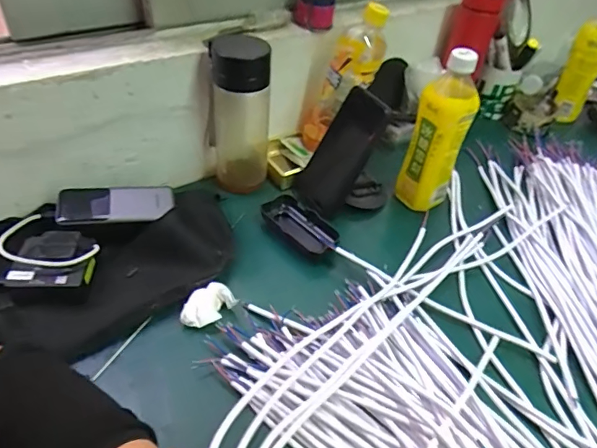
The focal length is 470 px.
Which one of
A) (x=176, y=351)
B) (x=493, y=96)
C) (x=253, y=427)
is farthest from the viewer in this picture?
(x=493, y=96)

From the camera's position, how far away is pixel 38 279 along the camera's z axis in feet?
1.628

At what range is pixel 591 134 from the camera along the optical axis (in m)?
0.904

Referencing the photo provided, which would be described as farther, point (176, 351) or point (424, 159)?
point (424, 159)

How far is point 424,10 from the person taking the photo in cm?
76.2

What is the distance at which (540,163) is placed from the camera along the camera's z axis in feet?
2.434

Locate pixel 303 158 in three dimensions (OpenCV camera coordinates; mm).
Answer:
(8, -100, 715)

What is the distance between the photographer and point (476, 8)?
2.401 feet

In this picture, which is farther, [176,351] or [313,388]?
[176,351]

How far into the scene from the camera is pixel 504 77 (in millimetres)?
822

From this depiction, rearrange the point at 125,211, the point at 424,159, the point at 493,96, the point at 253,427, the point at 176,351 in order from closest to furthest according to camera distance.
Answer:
the point at 253,427
the point at 176,351
the point at 125,211
the point at 424,159
the point at 493,96

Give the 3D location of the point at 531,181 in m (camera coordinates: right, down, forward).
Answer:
(0.362, -0.066, 0.730)

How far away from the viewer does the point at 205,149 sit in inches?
26.42

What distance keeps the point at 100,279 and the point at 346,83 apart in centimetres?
40.2

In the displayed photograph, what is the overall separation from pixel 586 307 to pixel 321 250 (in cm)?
31.4

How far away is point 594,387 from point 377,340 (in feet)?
0.748

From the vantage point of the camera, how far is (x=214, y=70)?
22.02 inches

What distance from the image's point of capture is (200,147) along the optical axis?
665 millimetres

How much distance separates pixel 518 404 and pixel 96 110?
0.556 metres

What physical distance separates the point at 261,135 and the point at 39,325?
14.53 inches

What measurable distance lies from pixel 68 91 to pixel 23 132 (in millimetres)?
69

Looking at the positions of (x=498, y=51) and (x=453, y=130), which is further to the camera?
(x=498, y=51)

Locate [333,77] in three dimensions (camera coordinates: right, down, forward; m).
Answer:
(0.048, -0.203, 0.648)
